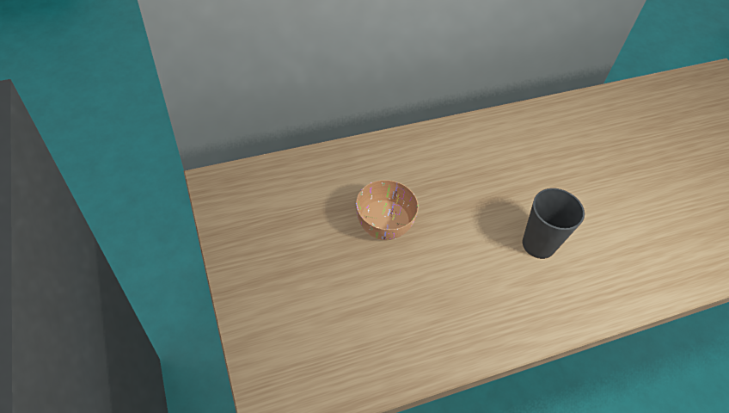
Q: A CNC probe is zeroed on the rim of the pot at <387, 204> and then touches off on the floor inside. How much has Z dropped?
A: 4.5 cm.
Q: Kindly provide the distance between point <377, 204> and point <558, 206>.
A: 30.9 cm.
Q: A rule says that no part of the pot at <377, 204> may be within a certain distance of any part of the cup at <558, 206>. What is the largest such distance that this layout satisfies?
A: 18.4 cm.
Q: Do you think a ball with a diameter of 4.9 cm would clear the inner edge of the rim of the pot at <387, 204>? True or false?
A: True.
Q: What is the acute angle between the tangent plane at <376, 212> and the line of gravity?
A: 90 degrees.
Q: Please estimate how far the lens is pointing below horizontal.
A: 53 degrees.
